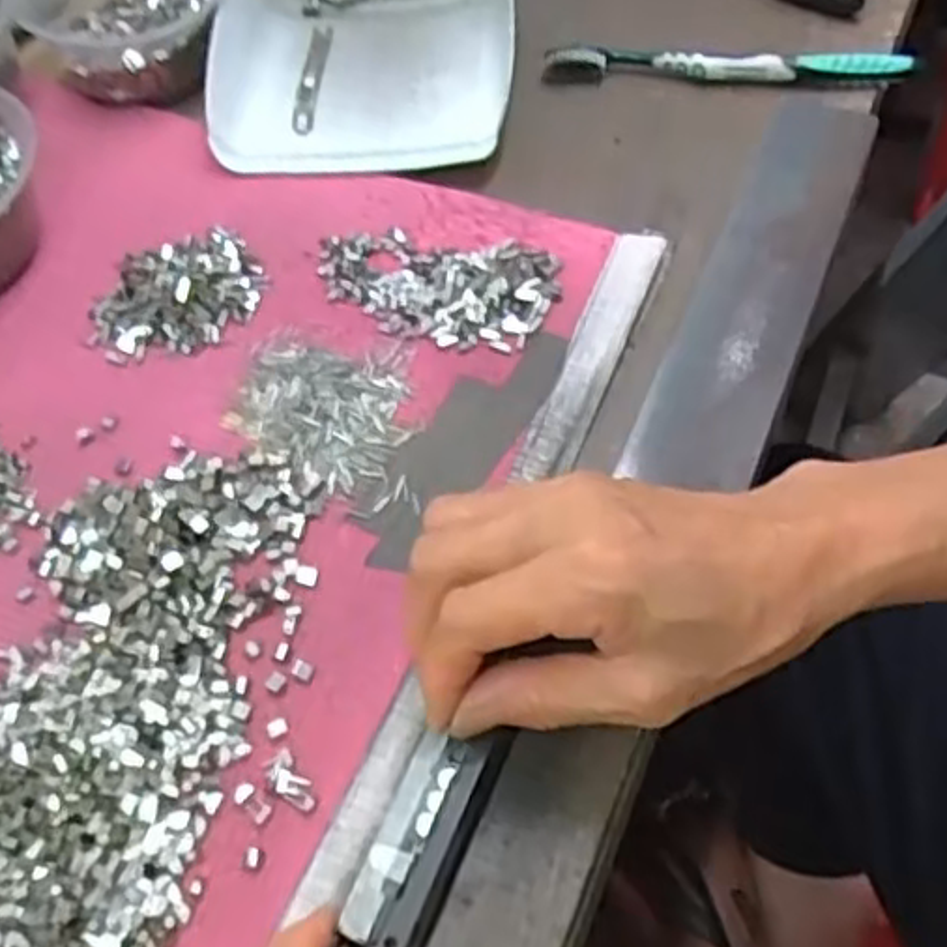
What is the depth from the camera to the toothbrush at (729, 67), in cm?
56.5
